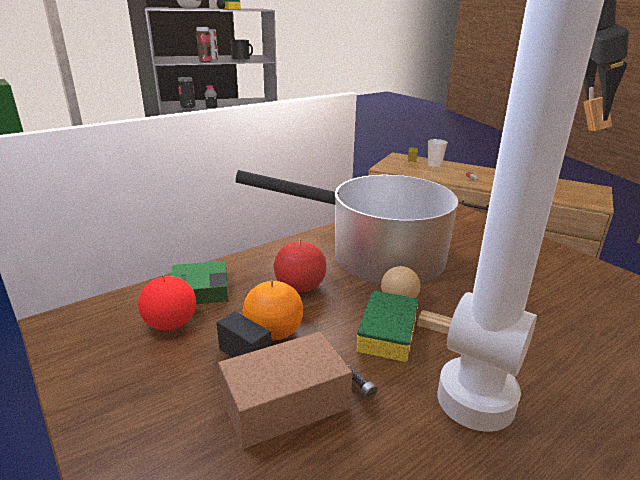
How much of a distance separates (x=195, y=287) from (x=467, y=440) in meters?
0.408

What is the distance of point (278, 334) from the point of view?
1.920 ft

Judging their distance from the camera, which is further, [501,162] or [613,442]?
[613,442]

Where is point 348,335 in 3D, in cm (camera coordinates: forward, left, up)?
(62.6, -3.8, -12.8)

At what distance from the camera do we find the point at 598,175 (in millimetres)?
3531

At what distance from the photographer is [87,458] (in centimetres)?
45.4

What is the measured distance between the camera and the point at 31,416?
143.9cm

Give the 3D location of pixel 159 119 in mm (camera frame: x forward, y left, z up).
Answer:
(952, 328, 246)

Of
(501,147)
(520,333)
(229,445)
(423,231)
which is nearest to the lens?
(501,147)

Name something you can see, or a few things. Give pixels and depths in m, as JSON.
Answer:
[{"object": "bolt", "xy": [365, 387], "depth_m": 0.519}, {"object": "block", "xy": [434, 321], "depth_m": 0.632}]

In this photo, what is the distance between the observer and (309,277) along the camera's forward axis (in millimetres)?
677

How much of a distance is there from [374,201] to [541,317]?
13.81 inches

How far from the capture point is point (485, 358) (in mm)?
458

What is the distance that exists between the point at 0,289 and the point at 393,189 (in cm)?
197.2

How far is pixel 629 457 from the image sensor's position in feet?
1.522

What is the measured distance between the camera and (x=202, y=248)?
1.129 metres

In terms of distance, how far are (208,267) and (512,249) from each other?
0.469m

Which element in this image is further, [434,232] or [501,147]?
[434,232]
